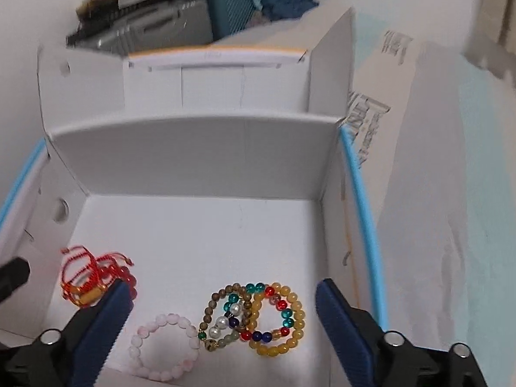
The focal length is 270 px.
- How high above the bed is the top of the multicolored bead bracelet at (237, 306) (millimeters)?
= 21
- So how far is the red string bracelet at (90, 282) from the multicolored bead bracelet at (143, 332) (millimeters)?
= 85
